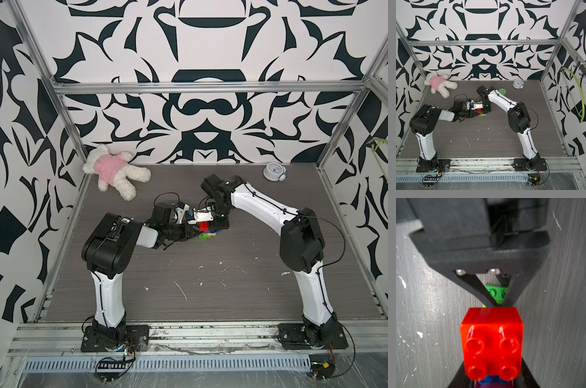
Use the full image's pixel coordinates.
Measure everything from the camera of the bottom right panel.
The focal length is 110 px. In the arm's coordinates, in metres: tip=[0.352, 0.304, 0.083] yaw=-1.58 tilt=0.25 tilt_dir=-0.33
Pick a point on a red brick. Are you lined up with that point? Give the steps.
Red brick: pixel (491, 339)
Spot straight below the gripper: (494, 318)
Error right in the picture ≈ -0.006 m
Error up in the picture ≈ 0.036 m, after correcting for the viewing angle (in raw pixels, the point is below the landing spot)
Picture right, in the arm's axes = (cos(yaw), sin(yaw)) = (cos(-1.58), sin(-1.58)) = (-0.009, -1.000)
Picture up, in the arm's axes = (-sin(yaw), cos(yaw)) = (1.000, -0.009)
Move = error right × picture right + error up × picture up = -0.006 × (-0.009, -1.000) + 0.036 × (1.000, -0.009) = (0.036, 0.006) m
Target = tip + move = (0.352, 0.304) + (0.036, 0.006) = (0.388, 0.310) m
Length of the move = √(0.036² + 0.006²) = 0.036 m
Lined up (within 0.02 m)? 0.036 ≥ 0.02, so no
